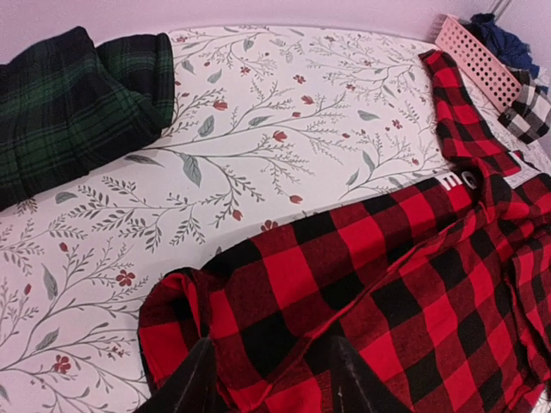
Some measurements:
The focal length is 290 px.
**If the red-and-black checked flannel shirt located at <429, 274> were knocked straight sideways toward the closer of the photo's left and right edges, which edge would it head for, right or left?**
right

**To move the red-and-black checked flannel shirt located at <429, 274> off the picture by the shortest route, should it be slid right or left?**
right

